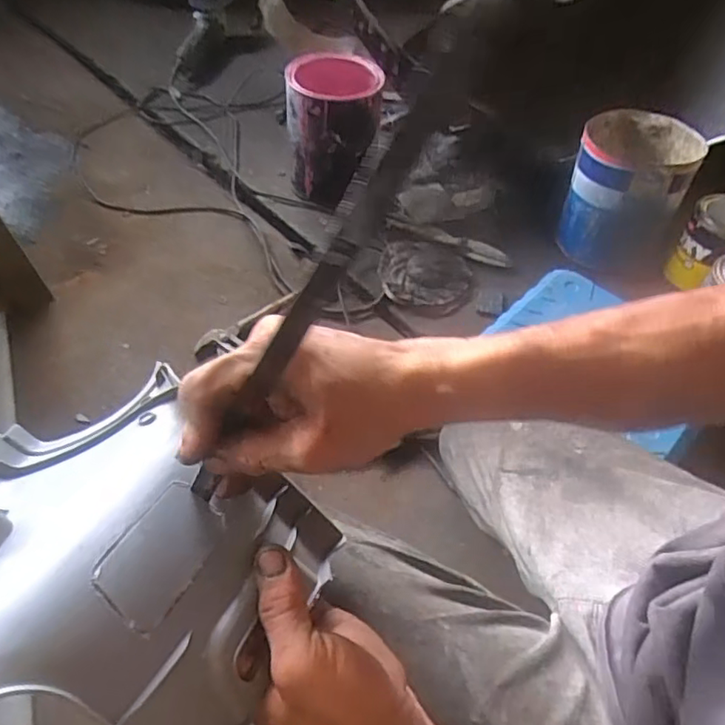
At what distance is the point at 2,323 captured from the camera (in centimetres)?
84.5

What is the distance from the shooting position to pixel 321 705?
27.3 cm

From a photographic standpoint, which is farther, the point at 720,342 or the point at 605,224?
the point at 605,224

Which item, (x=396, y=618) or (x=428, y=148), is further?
(x=428, y=148)

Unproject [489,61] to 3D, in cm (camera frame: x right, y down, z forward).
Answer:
(25.4, -60.1, 119.5)

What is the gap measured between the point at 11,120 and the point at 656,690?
1.41 m

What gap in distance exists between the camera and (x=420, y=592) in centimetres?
36.8

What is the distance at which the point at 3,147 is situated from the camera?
113.9 cm

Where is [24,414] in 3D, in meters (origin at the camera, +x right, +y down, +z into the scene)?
(-0.435, 0.067, 0.764)

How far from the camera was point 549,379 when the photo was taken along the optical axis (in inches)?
12.22

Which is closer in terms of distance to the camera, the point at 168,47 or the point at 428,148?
the point at 428,148

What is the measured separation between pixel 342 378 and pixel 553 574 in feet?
0.91

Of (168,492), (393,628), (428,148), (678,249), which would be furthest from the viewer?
(428,148)

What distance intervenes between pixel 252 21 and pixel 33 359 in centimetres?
114.9

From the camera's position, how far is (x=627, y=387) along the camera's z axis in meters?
0.33

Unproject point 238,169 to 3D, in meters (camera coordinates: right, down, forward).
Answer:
(-0.228, -0.355, 1.099)

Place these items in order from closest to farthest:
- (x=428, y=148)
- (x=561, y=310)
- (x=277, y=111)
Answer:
(x=561, y=310) < (x=428, y=148) < (x=277, y=111)

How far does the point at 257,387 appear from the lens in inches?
10.26

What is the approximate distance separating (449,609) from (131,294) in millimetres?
722

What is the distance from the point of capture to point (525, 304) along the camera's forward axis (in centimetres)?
81.9

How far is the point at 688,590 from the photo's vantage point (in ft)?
1.28

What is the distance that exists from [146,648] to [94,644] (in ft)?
0.07

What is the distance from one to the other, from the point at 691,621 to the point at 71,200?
1.06 m
